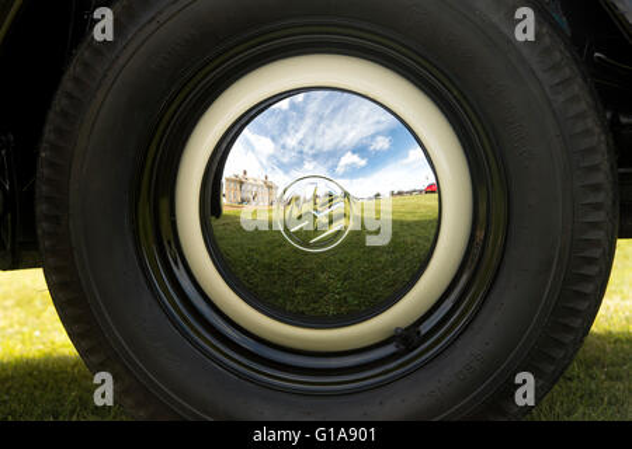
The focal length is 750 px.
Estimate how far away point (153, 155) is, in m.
0.870
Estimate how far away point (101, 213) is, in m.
0.846
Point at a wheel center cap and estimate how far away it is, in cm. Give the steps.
Position in the image: (315, 213)
Opposite edges: (277, 201), (351, 225)
Apparent span = √((351 - 277)² + (225 - 201)²) = 78 px
Actual span ≈ 9.2 cm
Distance = focal length · actual span / apparent span = 750 · 9.2 / 78 = 88.5 cm
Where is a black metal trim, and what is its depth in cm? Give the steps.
Position in the image: (249, 344)
Opposite edges: (271, 27), (350, 392)
Apparent span = √((350 - 271)² + (392 - 27)²) = 373 px
Actual span ≈ 43.1 cm
Distance = focal length · actual span / apparent span = 750 · 43.1 / 373 = 86.7 cm
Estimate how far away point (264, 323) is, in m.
0.893
